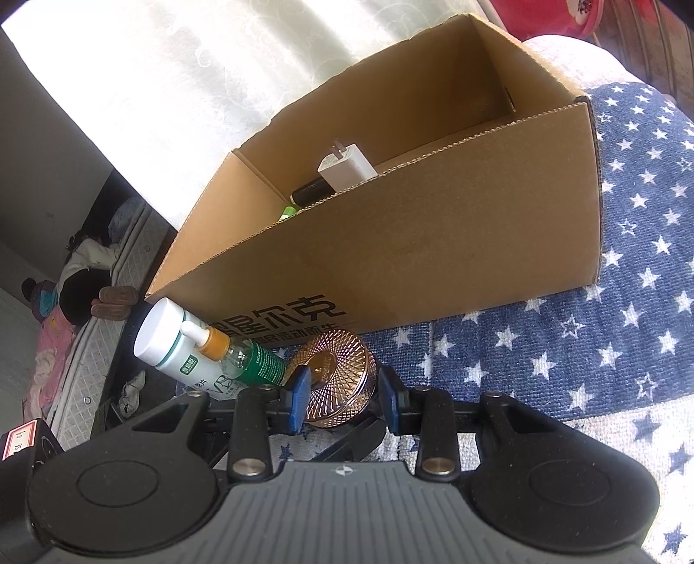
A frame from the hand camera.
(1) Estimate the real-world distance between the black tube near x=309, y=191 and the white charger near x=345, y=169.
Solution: 8.3 cm
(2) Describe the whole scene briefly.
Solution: A black gripper with blue-tipped fingers reaches toward a shiny copper-coloured round object on star-patterned fabric. Next to it are a white bottle and a clear bottle with a green label, and behind them is an open cardboard box with a few small items inside. More bedding and a pair of brown slippers or shoes can be seen in the background on the left.
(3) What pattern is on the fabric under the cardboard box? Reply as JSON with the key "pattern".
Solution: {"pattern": "stars"}
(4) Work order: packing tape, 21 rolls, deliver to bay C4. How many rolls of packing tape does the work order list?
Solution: The work order lists 21 rolls of packing tape.
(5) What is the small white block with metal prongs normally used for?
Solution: It plugs into a wall socket to power or charge electronic devices.
